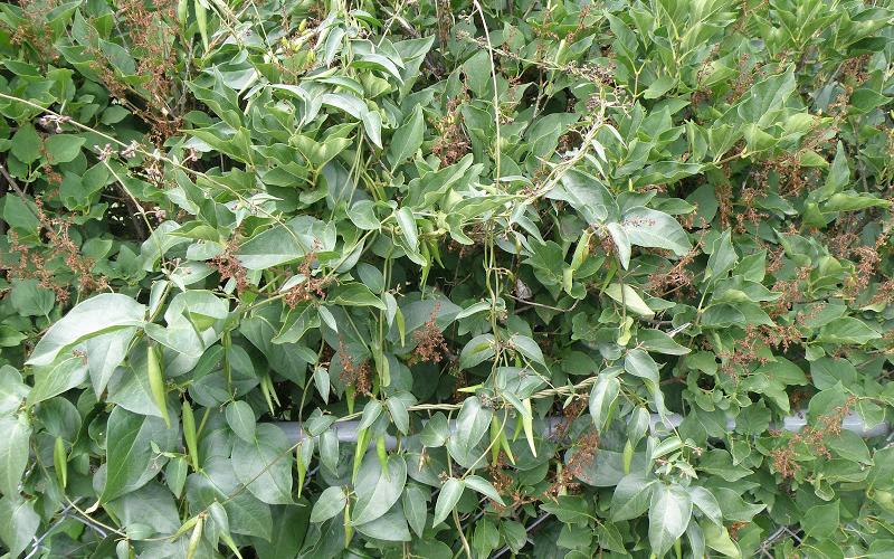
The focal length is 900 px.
1. Give me the longest visible dimension of the seed pod @ 157,382. Round it. Tell me briefly.
Roughly 2 in at its longest.
2. Give me the longest visible dimension of the brown flower cluster @ 809,441. Round it. Tell me briefly.
Roughly 3 in at its longest.
